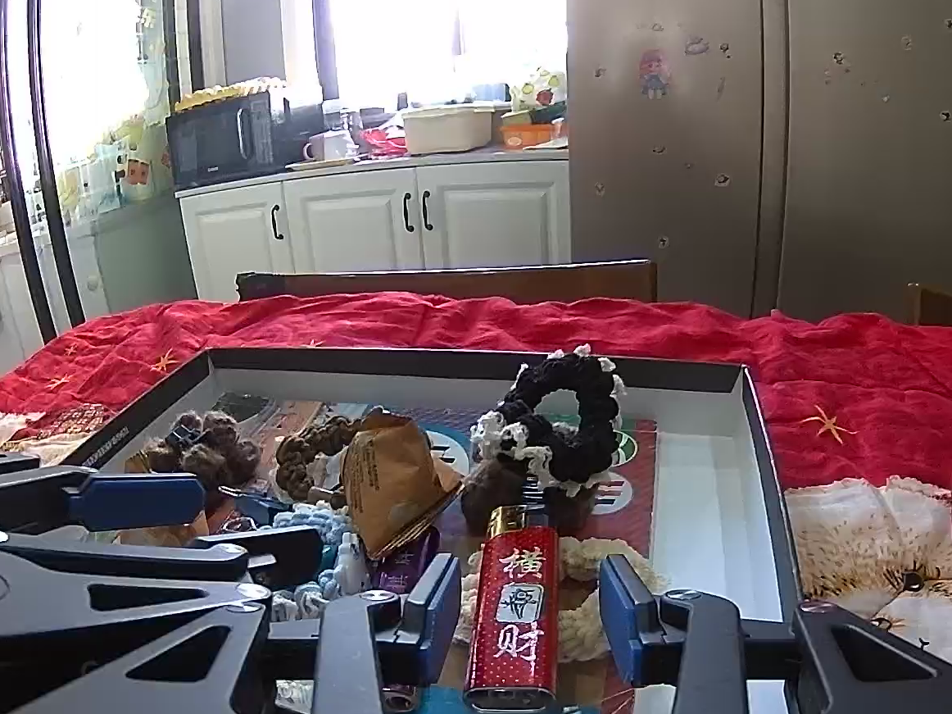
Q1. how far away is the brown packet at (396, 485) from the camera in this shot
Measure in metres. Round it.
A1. 0.21 metres, roughly.

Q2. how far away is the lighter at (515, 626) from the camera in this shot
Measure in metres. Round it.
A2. 0.16 metres, roughly.

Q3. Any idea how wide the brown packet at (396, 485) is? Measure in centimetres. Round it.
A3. Around 4 centimetres, I'd say.

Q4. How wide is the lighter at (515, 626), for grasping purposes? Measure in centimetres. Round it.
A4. My estimate is 2 centimetres.

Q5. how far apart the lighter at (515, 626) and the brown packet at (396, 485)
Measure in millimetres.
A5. It comes to 75 millimetres.

